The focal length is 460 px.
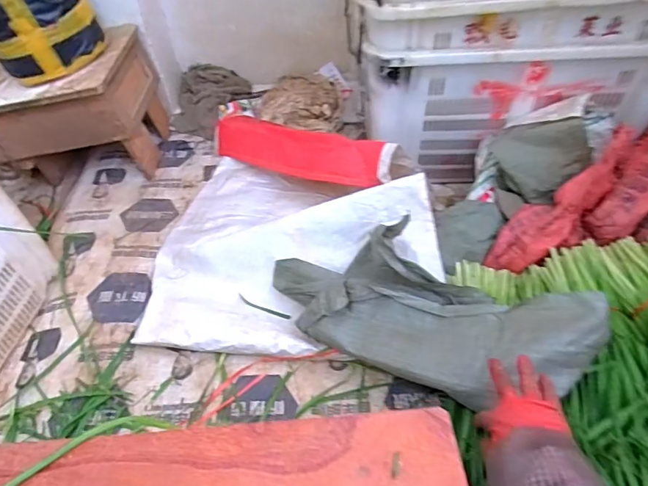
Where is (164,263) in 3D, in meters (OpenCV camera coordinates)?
(-0.345, 0.044, 0.992)

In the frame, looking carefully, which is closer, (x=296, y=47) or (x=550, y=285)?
(x=550, y=285)

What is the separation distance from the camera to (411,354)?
2.343 ft

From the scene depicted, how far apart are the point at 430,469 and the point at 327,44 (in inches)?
51.51

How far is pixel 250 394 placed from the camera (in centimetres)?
80.0

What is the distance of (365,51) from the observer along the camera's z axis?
888 mm

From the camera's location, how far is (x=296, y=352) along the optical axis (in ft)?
2.700

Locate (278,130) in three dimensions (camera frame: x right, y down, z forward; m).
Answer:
(-0.108, -0.267, 1.089)

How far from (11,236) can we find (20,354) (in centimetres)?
23.5

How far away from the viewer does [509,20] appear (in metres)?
0.840

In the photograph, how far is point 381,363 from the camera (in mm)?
730

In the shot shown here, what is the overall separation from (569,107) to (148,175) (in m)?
0.982

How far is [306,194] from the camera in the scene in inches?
46.67

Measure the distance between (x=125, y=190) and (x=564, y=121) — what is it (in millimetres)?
1008

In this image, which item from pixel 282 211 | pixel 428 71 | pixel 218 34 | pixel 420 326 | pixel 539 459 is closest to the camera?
pixel 539 459

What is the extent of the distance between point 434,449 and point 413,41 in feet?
2.408

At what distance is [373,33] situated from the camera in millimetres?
879

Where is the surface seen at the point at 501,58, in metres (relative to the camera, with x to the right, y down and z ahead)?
(0.343, -0.356, 0.886)

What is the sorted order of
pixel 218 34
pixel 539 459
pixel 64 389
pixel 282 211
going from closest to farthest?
pixel 539 459 < pixel 64 389 < pixel 282 211 < pixel 218 34

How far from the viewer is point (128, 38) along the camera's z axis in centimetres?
109.8

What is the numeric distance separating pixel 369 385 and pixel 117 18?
106.5 cm

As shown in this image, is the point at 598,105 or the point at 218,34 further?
the point at 218,34

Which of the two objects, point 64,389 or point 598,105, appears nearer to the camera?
point 64,389
